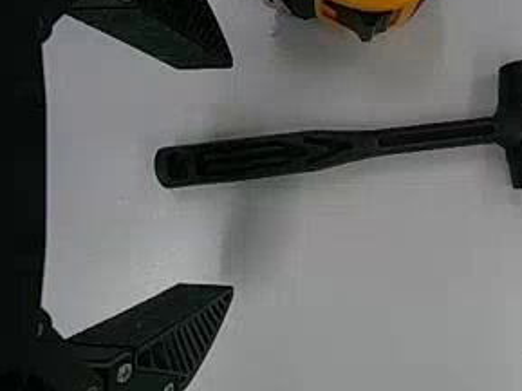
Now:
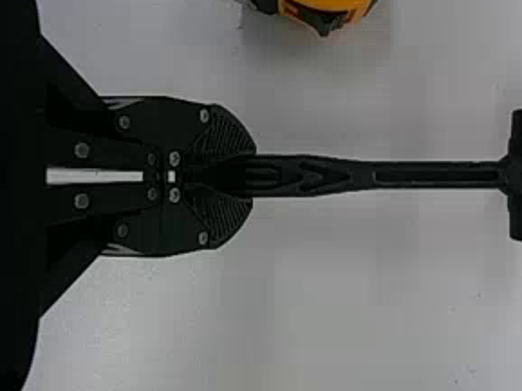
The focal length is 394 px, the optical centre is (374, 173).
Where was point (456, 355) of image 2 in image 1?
out of view
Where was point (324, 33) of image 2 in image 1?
[366, 38]
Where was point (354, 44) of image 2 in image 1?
[401, 50]
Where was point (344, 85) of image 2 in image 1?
[389, 97]
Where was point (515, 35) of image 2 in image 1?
out of view
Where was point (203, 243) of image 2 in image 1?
moved
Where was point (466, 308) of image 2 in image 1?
out of view
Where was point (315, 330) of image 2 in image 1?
[360, 378]
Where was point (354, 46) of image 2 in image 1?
[401, 52]
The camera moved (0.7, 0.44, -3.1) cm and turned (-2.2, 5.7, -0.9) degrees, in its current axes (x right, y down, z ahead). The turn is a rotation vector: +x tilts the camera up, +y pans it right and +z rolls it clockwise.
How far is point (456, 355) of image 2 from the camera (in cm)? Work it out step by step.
Same point in image 1: out of view, so can't triangulate
Estimated depth ≈ 27.2 cm
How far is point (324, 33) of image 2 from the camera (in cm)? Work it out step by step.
Same point in image 1: (366, 38)
Lens distortion: small
With the camera's turn undone = (366, 38) rotated by (2.2, -5.7, 0.9) degrees = (328, 19)
Disparity in y = 19 − 33 = -14 px
Pixels from centre = 19 − 173 = -154 px
Depth = (focal length × move down − pixels from centre × move ahead) / disparity = (394 × 0.44 − (-154) × (-3.1)) / (-14) = (173.36 − 477.4) / (-14) = -304.04 / (-14) = 21.7 cm
